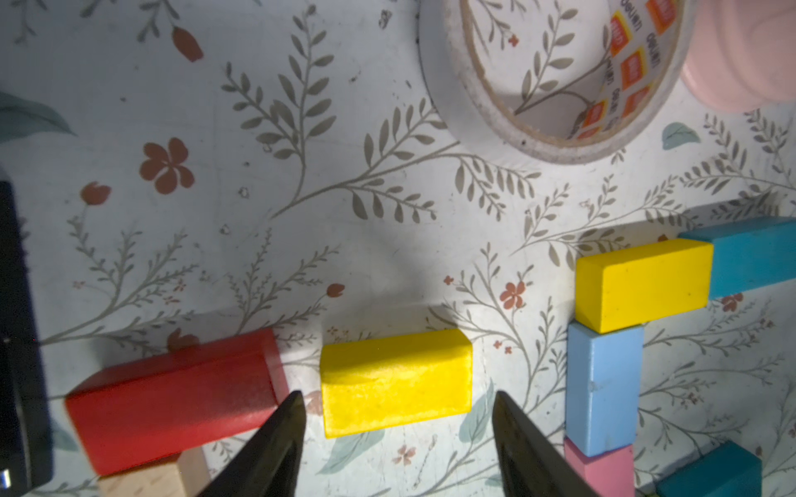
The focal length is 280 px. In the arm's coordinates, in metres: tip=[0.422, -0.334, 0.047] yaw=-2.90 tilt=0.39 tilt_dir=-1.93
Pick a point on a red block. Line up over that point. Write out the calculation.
Red block: pixel (172, 409)
Where the gripper would land: (391, 387)
Error right in the picture ≈ -0.074 m
Error up in the picture ≈ 0.002 m
Picture right, in the arm's axes = (cos(yaw), sin(yaw)) = (cos(-2.90), sin(-2.90)) = (-0.971, -0.239)
Picture up, in the arm's axes = (-sin(yaw), cos(yaw)) = (0.239, -0.971)
Move = error right × picture right + error up × picture up = -0.074 × (-0.971, -0.239) + 0.002 × (0.239, -0.971) = (0.072, 0.016) m
Goal = tip + move = (0.422, -0.334) + (0.072, 0.016) = (0.494, -0.318) m
Distance to move = √(0.072² + 0.016²) = 0.074 m
Lined up already (within 0.02 m)? 0.074 ≥ 0.02, so no
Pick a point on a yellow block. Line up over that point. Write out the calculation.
Yellow block: pixel (396, 383)
Where the gripper would land: (391, 387)
Error right in the picture ≈ 0.001 m
Error up in the picture ≈ 0.002 m
Picture right, in the arm's axes = (cos(yaw), sin(yaw)) = (cos(-2.90), sin(-2.90)) = (-0.971, -0.239)
Picture up, in the arm's axes = (-sin(yaw), cos(yaw)) = (0.239, -0.971)
Move = error right × picture right + error up × picture up = 0.001 × (-0.971, -0.239) + 0.002 × (0.239, -0.971) = (0.000, -0.002) m
Goal = tip + move = (0.422, -0.334) + (0.000, -0.002) = (0.422, -0.336) m
Distance to move = √(0.000² + (-0.002)²) = 0.002 m
Lined up already (within 0.02 m)? 0.002 < 0.02, so yes
